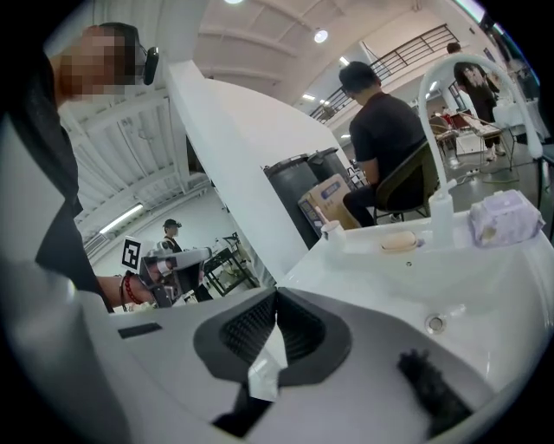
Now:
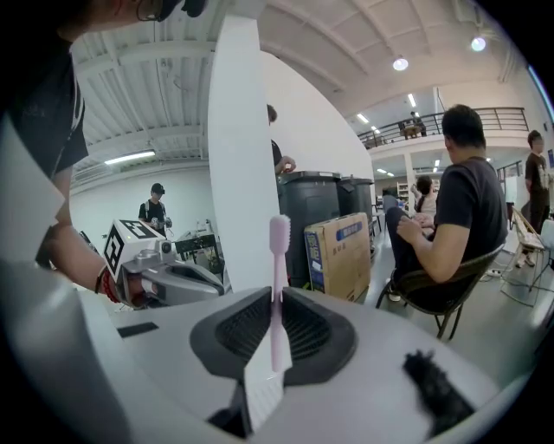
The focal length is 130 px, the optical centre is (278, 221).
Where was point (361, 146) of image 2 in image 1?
[316, 123]
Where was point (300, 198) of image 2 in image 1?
[285, 182]
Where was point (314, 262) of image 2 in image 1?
[315, 221]
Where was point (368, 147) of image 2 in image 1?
[323, 122]
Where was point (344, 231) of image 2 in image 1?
[326, 191]
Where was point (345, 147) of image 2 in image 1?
[304, 130]
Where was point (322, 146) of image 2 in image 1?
[284, 138]
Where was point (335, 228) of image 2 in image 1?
[319, 191]
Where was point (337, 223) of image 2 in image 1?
[318, 187]
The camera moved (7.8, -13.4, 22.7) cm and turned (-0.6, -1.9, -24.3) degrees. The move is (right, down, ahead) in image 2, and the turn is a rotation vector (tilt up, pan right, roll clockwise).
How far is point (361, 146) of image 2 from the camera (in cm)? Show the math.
Match in image 1: (316, 123)
Lens distortion: too large to triangulate
Estimated depth ≈ 281.1 cm
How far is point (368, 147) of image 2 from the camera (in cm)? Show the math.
Match in image 1: (323, 122)
Lens distortion: too large to triangulate
Estimated depth ≈ 447.2 cm
